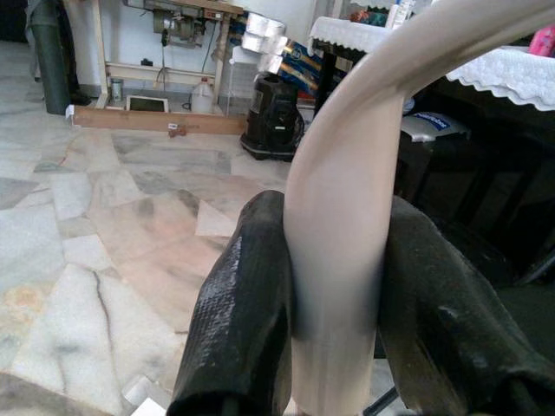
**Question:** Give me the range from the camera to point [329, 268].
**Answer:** Point [329, 268] sits about 6.9 centimeters away.

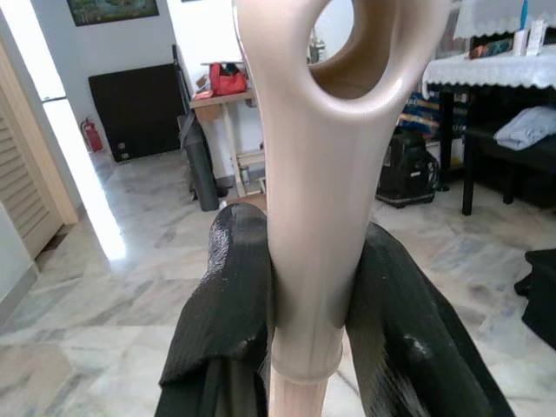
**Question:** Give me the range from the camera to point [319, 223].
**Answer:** Point [319, 223] sits about 6.6 centimeters away.

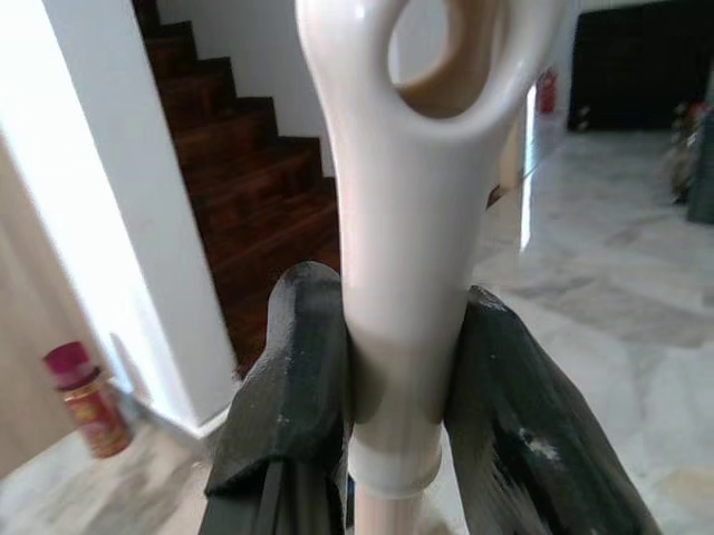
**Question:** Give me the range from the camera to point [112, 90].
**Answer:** Point [112, 90] sits about 78.3 centimeters away.

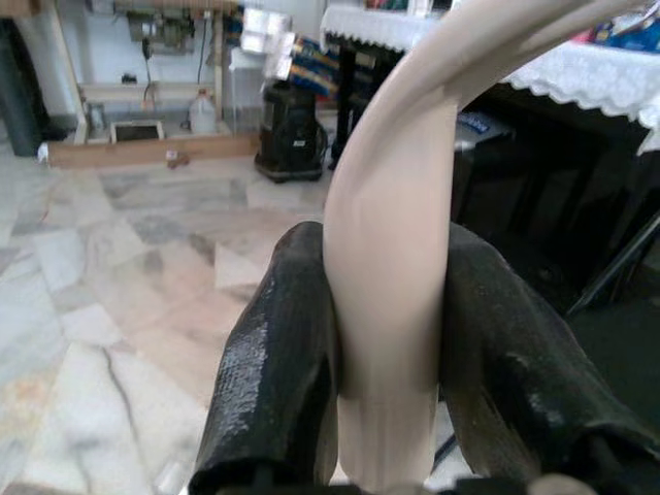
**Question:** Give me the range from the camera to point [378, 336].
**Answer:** Point [378, 336] sits about 6.9 centimeters away.

